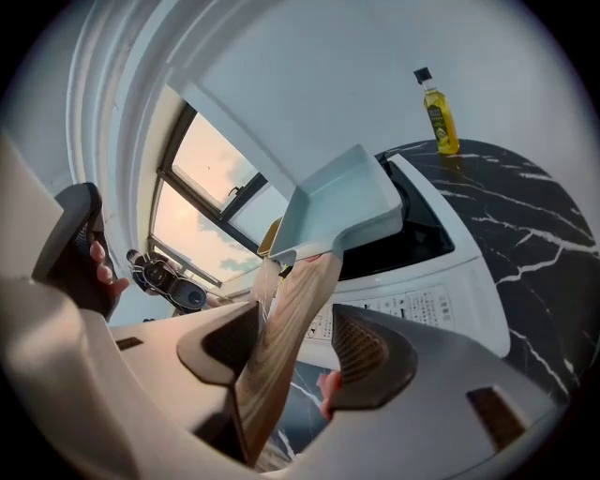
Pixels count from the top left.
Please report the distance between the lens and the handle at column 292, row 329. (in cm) 7.7
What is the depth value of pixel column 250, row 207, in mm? 1398
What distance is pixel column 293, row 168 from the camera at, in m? 0.811
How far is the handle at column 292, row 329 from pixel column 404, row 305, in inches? 3.8
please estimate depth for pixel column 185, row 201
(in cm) 140.8
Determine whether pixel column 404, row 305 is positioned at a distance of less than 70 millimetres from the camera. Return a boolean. False
